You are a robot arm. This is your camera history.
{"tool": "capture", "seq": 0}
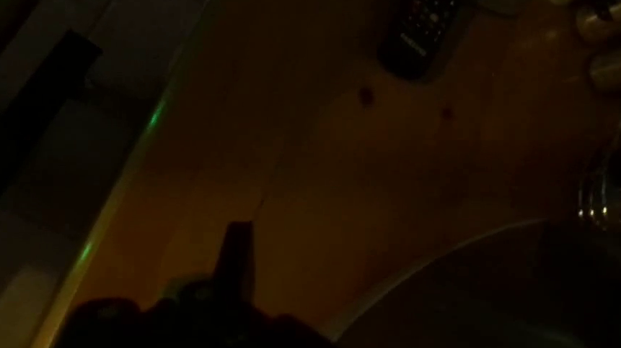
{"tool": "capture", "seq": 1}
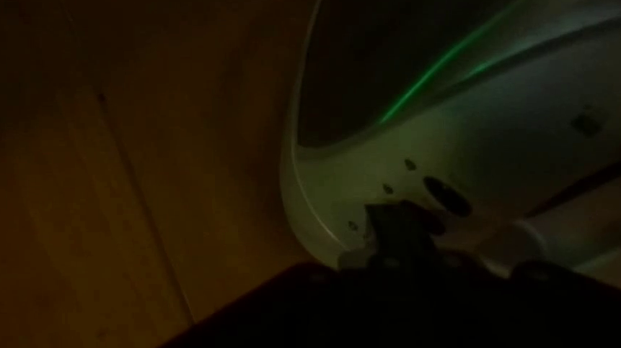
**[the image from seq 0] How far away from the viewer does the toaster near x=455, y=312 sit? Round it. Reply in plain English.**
Approximately 0.32 m.

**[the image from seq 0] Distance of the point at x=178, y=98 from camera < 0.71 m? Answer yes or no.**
Yes

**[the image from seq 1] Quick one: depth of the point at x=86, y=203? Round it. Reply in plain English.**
Maybe 0.23 m.

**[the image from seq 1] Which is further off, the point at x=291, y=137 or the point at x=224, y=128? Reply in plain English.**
The point at x=224, y=128, by depth.

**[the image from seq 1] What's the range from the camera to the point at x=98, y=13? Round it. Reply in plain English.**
Looks like 0.27 m.

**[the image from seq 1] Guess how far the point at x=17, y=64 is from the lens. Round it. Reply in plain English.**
I'd estimate 0.24 m.

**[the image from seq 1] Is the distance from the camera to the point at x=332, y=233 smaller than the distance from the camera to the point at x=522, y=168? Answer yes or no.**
No

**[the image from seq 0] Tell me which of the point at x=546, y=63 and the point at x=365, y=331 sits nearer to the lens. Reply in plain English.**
The point at x=365, y=331 sits closer.

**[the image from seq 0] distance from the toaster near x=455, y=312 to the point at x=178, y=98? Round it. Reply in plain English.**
Straight line: 0.22 m.

